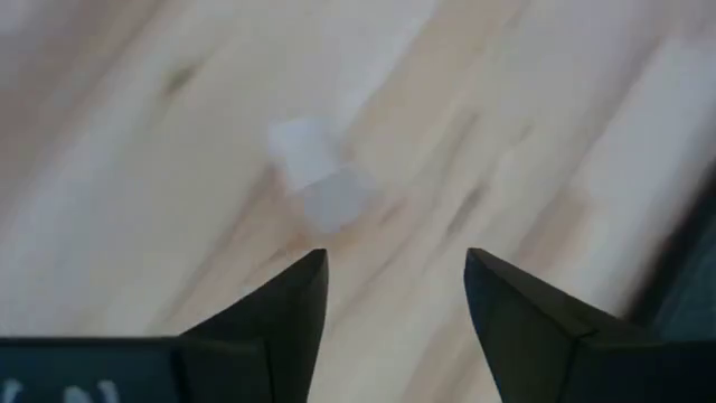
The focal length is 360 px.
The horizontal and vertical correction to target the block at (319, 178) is 3 cm left and 0 cm up.
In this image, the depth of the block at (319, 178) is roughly 18 cm.
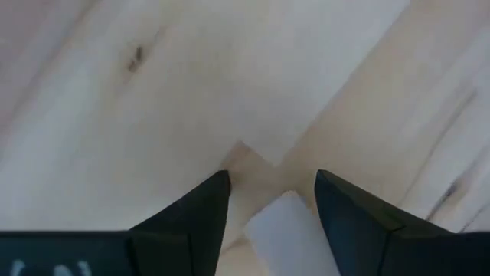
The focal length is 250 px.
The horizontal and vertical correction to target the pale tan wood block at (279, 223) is 0 cm right and 2 cm down.
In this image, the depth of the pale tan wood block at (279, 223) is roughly 11 cm.
